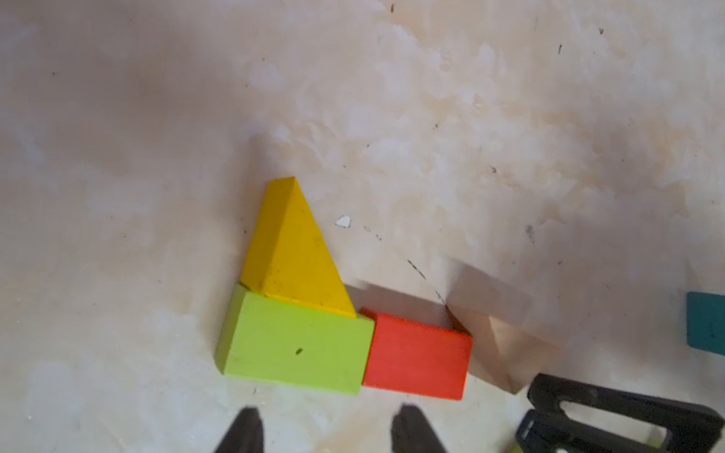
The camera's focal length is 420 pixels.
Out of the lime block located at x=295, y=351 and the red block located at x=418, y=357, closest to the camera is the lime block.
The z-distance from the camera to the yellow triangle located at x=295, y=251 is 5.9 in.
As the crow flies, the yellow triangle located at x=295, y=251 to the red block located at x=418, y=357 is 3.3 in.
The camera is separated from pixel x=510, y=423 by 10.1 in.
